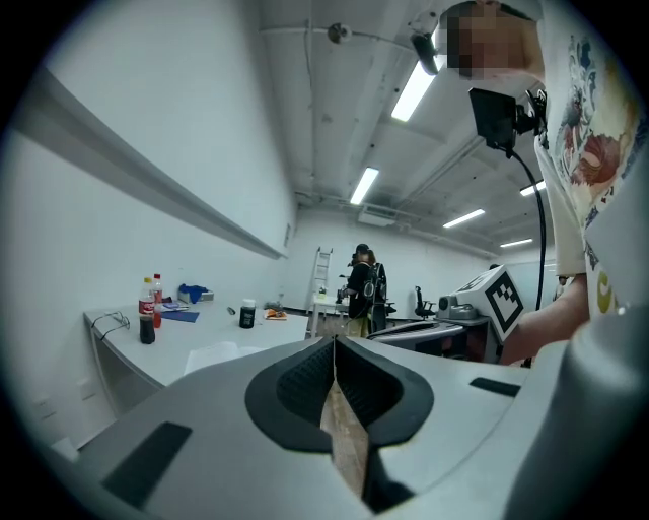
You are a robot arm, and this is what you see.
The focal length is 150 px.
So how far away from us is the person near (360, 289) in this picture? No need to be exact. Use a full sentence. The estimated depth of the person near (360, 289) from the camera is 170 cm.
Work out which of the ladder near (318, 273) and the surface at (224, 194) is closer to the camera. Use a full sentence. In this photo, of the ladder near (318, 273) and the surface at (224, 194), the one closer to the camera is the surface at (224, 194).
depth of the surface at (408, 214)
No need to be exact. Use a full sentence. The range from the camera to the surface at (408, 214) is 358 cm.
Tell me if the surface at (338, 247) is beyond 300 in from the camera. No.
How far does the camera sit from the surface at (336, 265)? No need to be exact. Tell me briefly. The surface at (336, 265) sits 424 cm from the camera.
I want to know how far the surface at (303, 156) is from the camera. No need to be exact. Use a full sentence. The camera sees the surface at (303, 156) at a depth of 255 cm.
